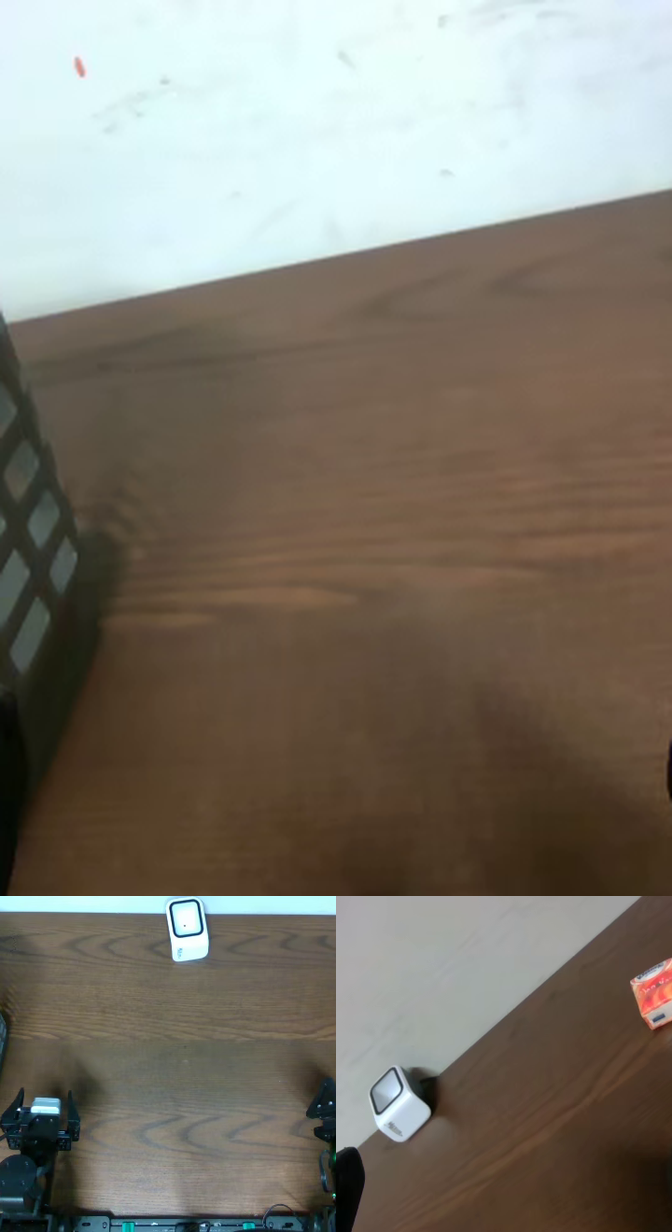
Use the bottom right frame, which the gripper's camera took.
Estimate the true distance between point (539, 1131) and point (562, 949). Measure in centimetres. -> 37.5
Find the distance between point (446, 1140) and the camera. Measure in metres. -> 0.448
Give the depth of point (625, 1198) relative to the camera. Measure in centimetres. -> 22.1
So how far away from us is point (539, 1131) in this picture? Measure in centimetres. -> 32.9
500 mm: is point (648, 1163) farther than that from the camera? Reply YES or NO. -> NO.
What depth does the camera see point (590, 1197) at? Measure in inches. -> 9.4
